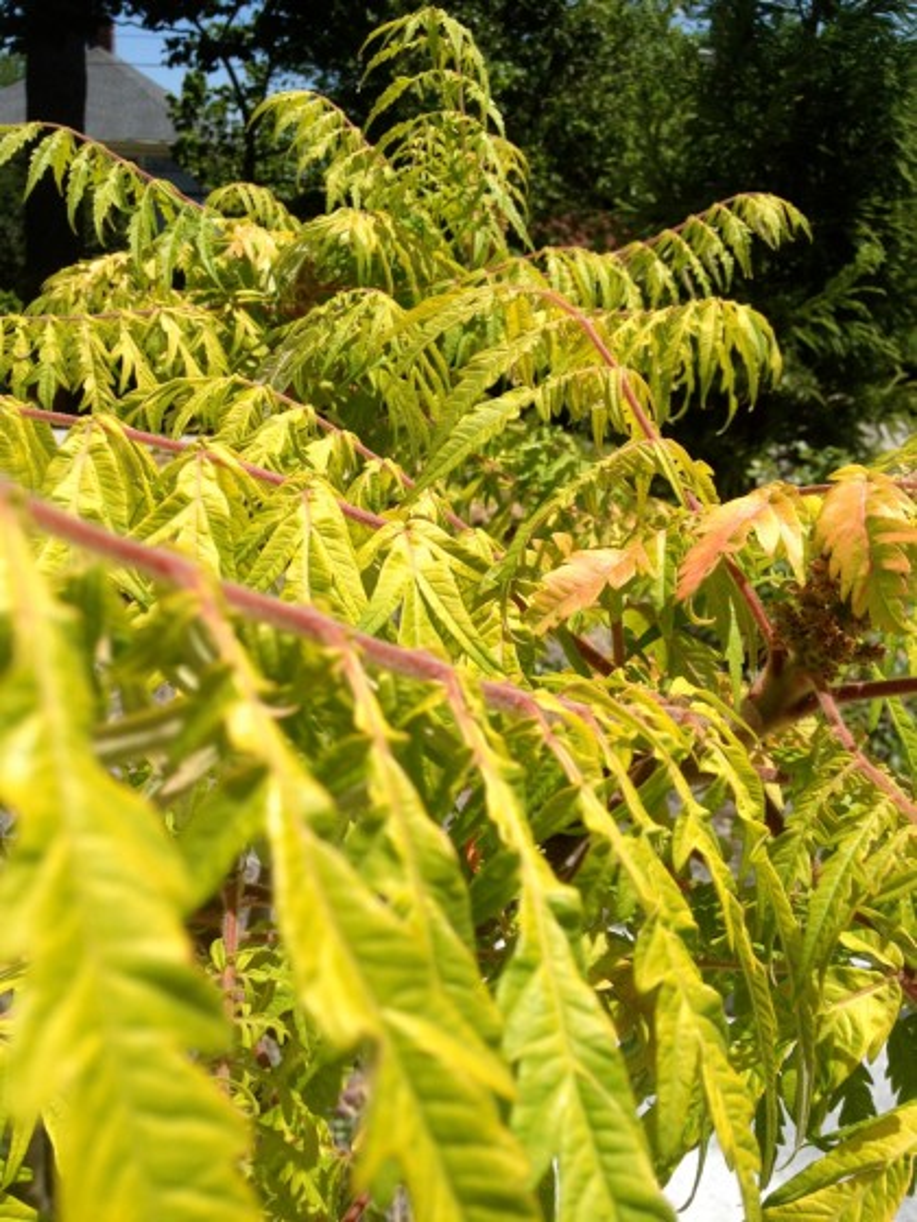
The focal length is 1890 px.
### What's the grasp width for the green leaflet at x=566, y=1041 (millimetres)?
24

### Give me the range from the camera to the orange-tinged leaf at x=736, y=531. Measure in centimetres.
64.0

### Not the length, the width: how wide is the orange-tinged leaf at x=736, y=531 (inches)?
1.4

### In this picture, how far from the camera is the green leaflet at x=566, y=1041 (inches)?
16.5

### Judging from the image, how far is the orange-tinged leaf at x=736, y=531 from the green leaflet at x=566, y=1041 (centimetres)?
26.1

